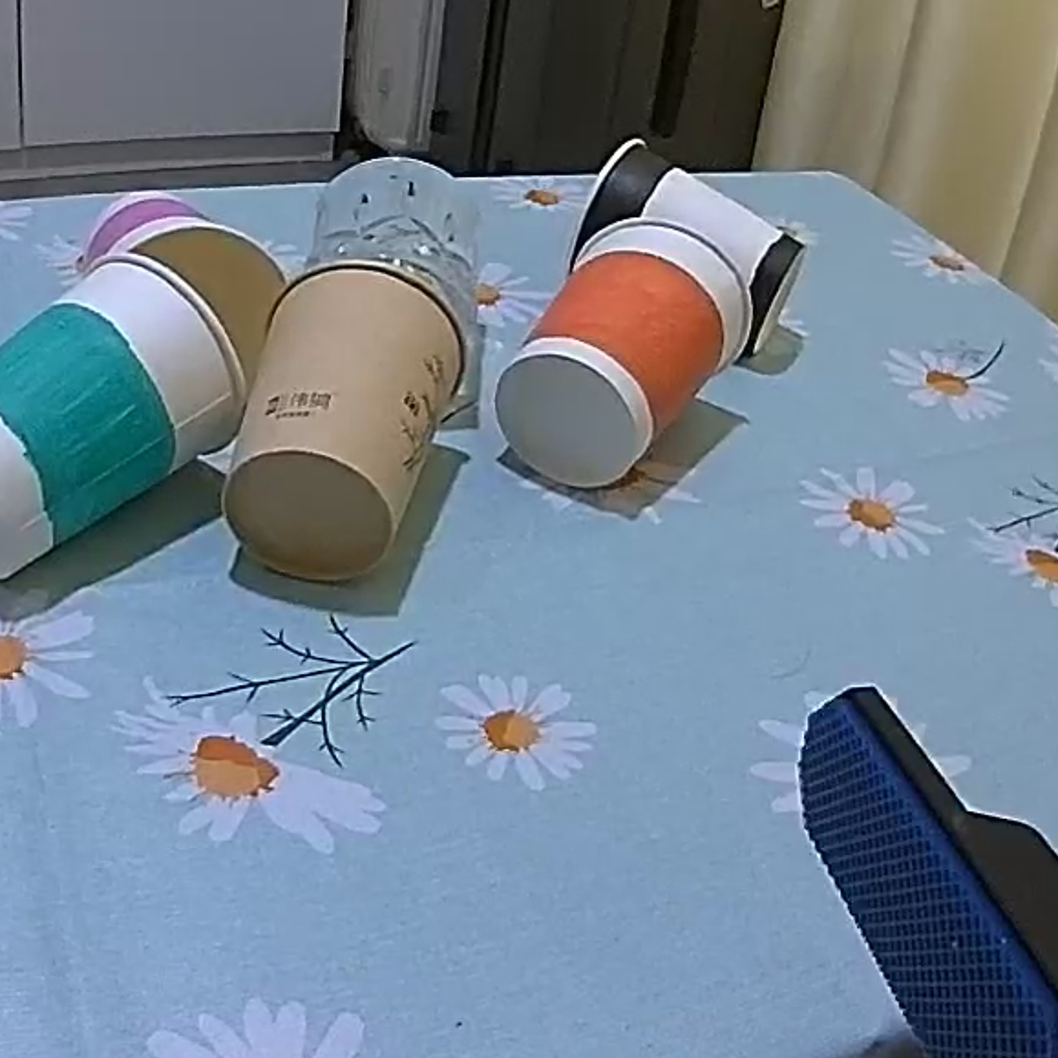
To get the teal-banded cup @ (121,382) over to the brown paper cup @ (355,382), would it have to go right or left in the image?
Right
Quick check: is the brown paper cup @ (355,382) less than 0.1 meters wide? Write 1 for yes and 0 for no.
1
